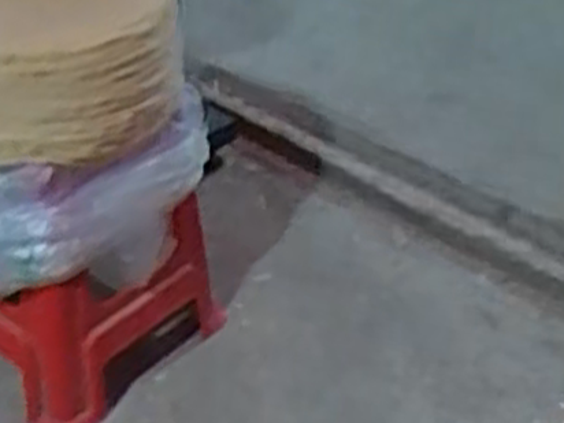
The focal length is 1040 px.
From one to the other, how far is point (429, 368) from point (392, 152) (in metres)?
0.67

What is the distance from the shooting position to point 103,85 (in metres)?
1.44

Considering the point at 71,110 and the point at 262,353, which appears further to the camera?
the point at 262,353

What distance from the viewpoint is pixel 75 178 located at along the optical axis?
143.4 cm

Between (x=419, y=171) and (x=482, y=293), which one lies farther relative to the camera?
(x=419, y=171)

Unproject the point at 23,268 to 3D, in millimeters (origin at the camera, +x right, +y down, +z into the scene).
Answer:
(-374, 83, 1523)

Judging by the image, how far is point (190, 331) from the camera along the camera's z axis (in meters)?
2.00

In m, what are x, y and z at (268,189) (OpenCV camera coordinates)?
(-0.030, -0.050, 2.383)

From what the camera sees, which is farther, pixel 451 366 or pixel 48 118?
pixel 451 366

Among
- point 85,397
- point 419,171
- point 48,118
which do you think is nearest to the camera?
point 48,118

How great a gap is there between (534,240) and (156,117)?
926 millimetres

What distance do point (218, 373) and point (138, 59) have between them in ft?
2.22

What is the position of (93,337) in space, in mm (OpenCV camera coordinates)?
(-309, 207, 1732)

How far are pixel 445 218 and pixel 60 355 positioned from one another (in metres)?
0.83

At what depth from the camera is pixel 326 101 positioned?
2504 millimetres

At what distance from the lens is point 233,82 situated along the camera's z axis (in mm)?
2633

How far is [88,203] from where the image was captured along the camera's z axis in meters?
1.60

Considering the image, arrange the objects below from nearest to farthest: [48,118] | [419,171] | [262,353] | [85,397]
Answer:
[48,118] → [85,397] → [262,353] → [419,171]

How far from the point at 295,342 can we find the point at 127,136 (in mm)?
622

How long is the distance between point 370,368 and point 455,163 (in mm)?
642

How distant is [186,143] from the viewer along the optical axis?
1683 millimetres

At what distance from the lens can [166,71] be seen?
1.45 metres

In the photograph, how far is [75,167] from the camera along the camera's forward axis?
1436mm
